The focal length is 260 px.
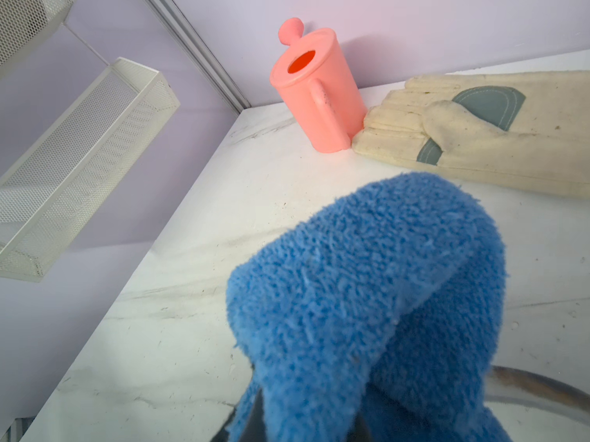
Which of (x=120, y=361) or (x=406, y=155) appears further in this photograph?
(x=120, y=361)

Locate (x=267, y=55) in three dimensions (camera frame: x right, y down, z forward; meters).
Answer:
(-0.054, -0.307, 0.510)

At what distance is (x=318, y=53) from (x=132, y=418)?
46.9 cm

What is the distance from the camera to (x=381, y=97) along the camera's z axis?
1.248 ft

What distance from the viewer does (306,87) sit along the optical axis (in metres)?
0.30

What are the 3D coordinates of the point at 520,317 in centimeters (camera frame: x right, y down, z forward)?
(16.0, 6.3, 18.4)

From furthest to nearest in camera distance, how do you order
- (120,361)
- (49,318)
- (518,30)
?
(49,318)
(120,361)
(518,30)

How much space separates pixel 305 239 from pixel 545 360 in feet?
0.66

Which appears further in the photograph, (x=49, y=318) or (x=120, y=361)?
(x=49, y=318)

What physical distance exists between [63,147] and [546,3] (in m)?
0.67

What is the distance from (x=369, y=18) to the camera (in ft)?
1.18

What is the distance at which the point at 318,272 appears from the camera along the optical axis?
0.210ft

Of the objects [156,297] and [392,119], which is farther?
[156,297]

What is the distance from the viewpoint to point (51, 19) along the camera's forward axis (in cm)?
34.3

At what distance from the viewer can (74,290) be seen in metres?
0.51

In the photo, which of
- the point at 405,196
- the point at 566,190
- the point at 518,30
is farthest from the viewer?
the point at 518,30

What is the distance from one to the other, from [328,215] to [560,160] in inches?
9.61

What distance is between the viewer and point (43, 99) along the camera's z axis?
0.42m

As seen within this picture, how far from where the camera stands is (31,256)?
35.0 cm

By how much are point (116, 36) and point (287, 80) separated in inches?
15.79

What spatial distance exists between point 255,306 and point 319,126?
1.008 feet

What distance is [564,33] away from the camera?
26.6 cm

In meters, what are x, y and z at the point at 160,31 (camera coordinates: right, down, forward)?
(-0.273, -0.359, 0.526)
